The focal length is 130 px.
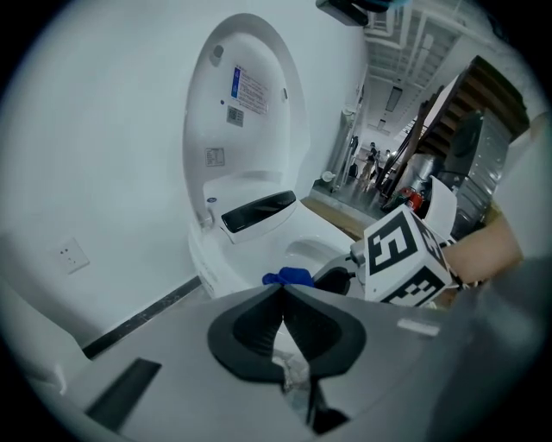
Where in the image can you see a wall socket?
(69, 254)

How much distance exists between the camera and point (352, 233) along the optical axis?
1.016m

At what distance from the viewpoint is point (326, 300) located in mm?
73

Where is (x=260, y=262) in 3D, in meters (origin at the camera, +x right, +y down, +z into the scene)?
(-0.032, 0.086, 0.257)

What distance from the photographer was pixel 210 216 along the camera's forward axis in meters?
0.247

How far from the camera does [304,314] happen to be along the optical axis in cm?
7.5

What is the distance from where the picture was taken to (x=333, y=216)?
3.899ft

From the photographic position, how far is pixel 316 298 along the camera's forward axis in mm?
77

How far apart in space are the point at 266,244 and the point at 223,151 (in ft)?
0.768

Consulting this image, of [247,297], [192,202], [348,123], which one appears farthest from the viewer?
[348,123]

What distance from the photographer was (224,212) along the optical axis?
0.832 feet

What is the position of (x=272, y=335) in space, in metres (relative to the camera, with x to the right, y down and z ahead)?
(-0.003, 0.094, 0.087)

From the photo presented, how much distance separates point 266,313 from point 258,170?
0.366 meters

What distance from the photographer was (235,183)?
0.318m

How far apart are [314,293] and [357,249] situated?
0.098 m

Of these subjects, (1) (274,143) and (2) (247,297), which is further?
(1) (274,143)

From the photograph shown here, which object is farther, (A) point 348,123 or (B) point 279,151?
(A) point 348,123

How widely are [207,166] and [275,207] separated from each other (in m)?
0.200
